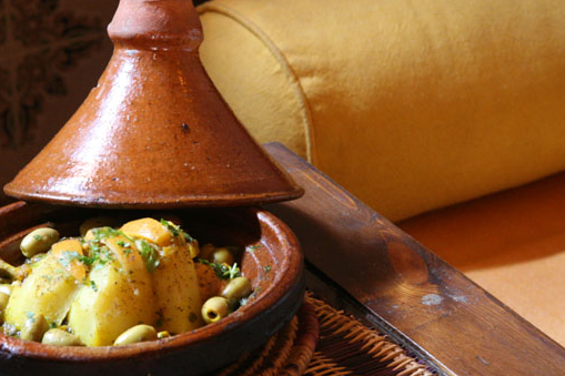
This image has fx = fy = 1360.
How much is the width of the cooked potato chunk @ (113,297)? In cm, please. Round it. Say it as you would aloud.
Five centimetres.

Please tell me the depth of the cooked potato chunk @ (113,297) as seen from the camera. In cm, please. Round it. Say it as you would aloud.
Ninety-three centimetres.

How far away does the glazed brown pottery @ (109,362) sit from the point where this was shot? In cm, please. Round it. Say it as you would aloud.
Eighty-seven centimetres.

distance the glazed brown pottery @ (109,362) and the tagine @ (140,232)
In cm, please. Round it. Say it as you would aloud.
Fourteen centimetres.

